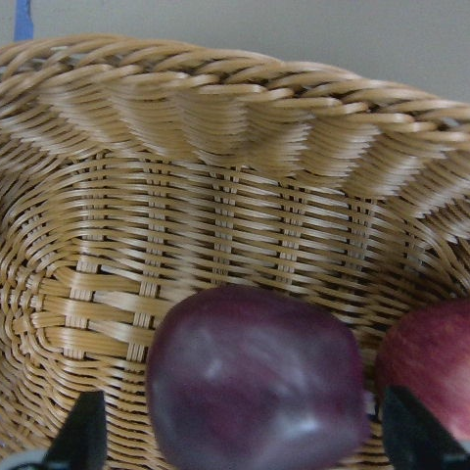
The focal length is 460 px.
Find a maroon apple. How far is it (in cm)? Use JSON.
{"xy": [255, 394], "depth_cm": 16.7}
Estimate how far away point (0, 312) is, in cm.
23.5
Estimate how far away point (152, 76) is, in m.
0.16
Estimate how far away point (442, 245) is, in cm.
21.7
